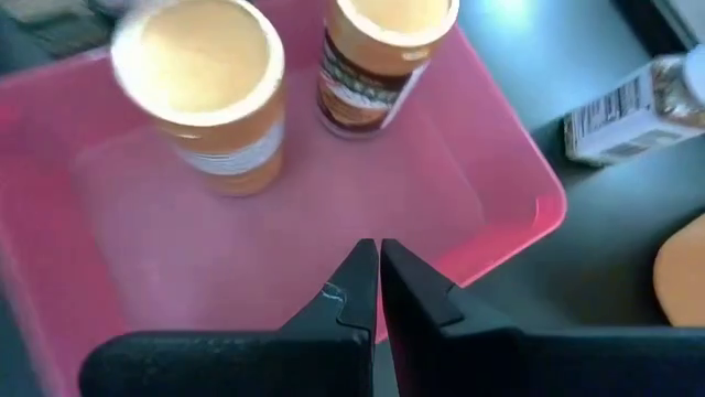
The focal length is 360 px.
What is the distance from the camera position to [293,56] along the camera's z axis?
0.243 metres

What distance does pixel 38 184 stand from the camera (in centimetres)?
18.7

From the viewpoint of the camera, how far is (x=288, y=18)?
8.30 inches

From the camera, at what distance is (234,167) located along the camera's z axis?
16.9 cm

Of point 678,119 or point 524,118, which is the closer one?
point 678,119

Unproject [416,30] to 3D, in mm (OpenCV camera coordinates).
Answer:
(28, -71, 153)

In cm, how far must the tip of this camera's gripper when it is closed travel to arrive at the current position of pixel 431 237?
14.6

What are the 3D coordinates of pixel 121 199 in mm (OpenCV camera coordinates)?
(-142, 2, 221)

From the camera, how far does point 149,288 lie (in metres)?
0.212

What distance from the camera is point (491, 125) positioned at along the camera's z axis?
0.722 ft

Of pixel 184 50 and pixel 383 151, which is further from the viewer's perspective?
pixel 383 151

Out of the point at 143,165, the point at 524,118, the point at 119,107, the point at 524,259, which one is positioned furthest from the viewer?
the point at 524,118

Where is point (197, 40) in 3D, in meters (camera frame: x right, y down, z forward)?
(-0.059, -0.060, 0.137)

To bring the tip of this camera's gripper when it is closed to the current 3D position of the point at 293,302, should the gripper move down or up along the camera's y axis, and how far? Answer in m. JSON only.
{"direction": "down", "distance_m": 0.048}

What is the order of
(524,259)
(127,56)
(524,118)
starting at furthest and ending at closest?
(524,118), (524,259), (127,56)

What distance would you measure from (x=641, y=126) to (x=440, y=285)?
23.3cm

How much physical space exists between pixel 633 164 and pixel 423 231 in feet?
0.655

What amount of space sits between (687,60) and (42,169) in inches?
14.34

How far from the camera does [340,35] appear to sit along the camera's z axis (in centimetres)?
16.0

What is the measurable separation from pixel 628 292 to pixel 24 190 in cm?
38.9

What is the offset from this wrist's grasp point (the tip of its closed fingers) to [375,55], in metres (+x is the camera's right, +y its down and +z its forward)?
(0.000, -0.080, 0.049)

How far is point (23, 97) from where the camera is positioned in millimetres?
170

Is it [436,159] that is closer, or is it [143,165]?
[143,165]

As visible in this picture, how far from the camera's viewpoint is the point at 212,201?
230mm

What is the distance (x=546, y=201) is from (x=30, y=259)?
0.260 m

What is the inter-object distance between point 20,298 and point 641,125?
0.340 m

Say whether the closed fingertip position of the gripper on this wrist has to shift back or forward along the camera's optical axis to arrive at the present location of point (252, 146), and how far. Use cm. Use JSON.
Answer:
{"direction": "forward", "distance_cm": 4.7}
